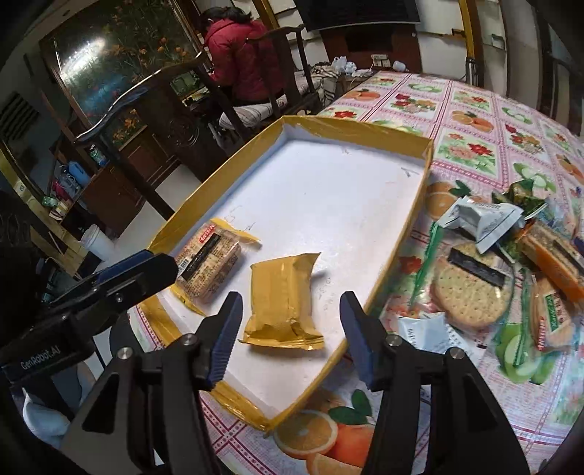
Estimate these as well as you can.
1. Tell me the distance from the camera to the spot at pixel [137, 152].
Roughly 205.8 cm
2. Give me the range from the camera to the spot at pixel [112, 313].
Roughly 7.5 cm
3. Check whether the spot at pixel [224, 135] lies at a greater depth than the spot at pixel [276, 329]. (yes/no)
Yes
4. What depth does the camera see the spot at pixel [130, 187] at?
Roughly 211.3 cm
5. Is it the case that the spot at pixel [347, 149] lies farther from the camera than the spot at pixel [298, 272]? (yes/no)
Yes
